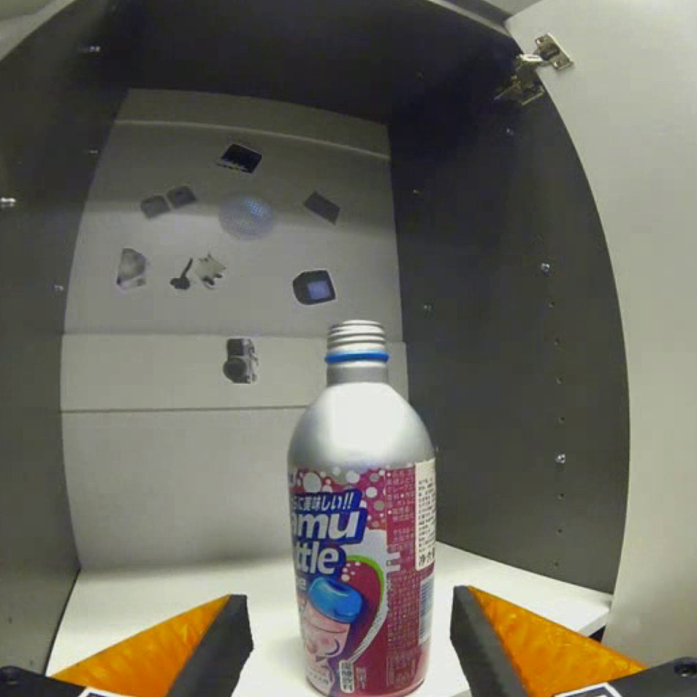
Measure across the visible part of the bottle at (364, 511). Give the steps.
Real size ~ 6.0 cm
Edge pixels: (290, 511), (434, 511)
Size in pixels = 434 - 290 = 144 px
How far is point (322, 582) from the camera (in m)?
0.17
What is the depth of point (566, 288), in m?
0.28
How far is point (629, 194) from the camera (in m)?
0.21
